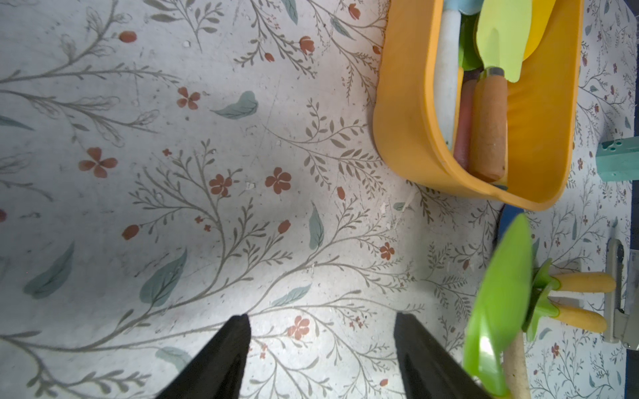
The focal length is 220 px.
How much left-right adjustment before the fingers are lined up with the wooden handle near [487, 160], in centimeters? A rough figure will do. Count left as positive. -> -12
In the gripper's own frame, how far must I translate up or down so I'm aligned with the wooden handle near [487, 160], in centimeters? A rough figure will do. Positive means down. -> -4
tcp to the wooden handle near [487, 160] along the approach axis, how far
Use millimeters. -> 96
